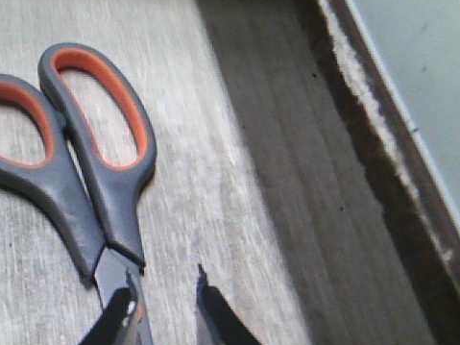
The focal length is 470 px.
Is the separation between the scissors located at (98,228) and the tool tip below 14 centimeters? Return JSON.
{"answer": true}
